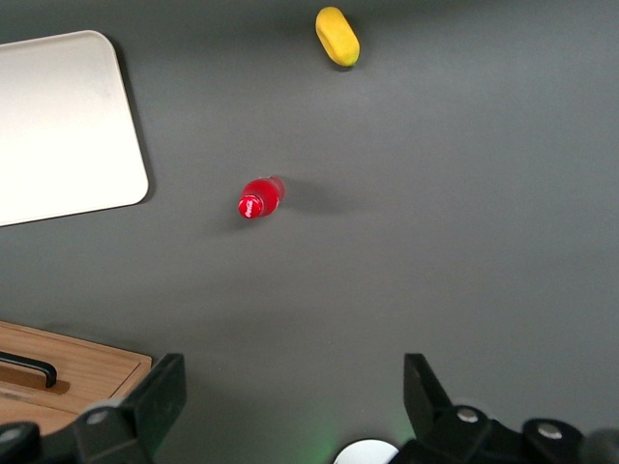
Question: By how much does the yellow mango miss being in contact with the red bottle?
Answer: 19 cm

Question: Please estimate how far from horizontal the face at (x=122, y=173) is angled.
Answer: 0 deg

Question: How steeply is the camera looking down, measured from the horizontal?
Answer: 77 deg

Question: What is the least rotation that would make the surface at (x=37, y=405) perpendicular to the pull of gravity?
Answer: 88 deg

